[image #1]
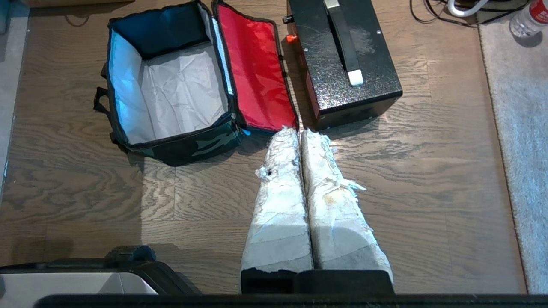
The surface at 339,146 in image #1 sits 629 mm from the camera.
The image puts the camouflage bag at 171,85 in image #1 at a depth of 673 mm.
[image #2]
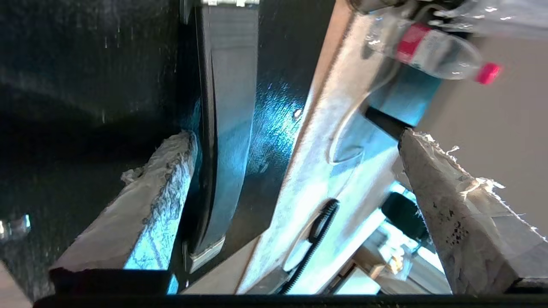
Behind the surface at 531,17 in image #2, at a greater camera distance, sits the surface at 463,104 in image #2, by 228 mm.
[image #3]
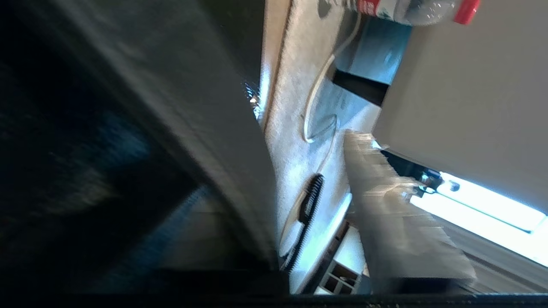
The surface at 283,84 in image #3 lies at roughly 414 mm from the camera.
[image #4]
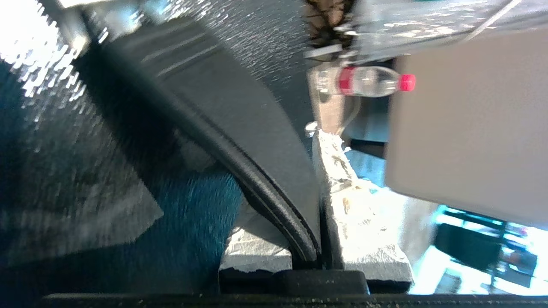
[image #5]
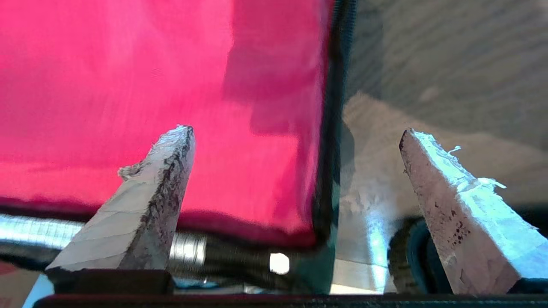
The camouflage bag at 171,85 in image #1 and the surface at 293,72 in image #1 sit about 296 mm from each other.
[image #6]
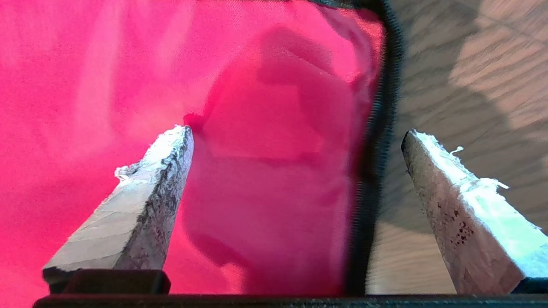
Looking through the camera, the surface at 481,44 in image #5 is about 167 mm away.
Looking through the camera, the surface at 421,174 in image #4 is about 657 mm away.
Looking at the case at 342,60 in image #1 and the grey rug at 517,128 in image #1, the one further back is the grey rug.
